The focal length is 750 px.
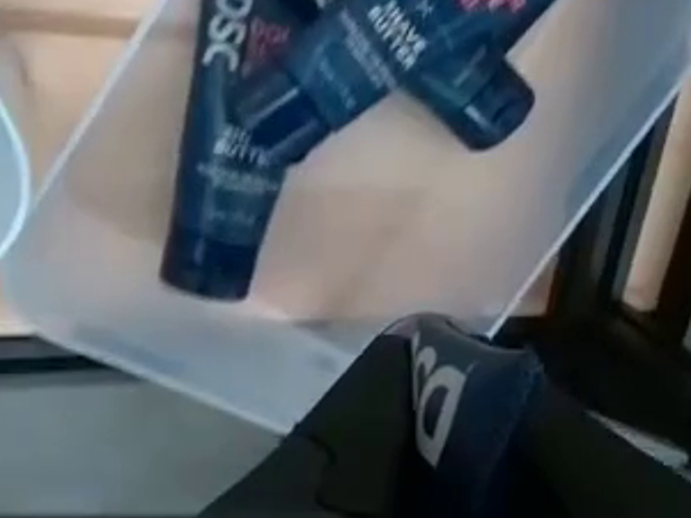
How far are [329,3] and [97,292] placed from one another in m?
0.103

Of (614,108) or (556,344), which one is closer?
(614,108)

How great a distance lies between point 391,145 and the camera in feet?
0.845

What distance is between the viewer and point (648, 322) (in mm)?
285

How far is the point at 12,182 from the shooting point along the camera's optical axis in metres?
0.162

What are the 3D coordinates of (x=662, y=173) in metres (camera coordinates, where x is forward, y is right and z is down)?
(0.290, 0.125, -0.034)

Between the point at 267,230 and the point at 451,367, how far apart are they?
0.181 meters

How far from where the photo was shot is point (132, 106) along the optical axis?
22.8 cm

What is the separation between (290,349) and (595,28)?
0.151m

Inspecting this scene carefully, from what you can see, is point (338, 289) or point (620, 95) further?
point (338, 289)

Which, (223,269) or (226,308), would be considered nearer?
(223,269)

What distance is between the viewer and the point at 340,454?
0.226ft

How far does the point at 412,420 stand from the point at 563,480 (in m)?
0.021

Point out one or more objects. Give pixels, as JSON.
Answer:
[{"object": "clear bin", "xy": [637, 79]}]

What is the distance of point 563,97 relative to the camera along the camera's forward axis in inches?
10.19

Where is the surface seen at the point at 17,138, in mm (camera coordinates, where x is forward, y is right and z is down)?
(149, -65, -24)

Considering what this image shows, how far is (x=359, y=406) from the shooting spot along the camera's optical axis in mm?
81

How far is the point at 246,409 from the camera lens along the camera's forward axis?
0.669 feet
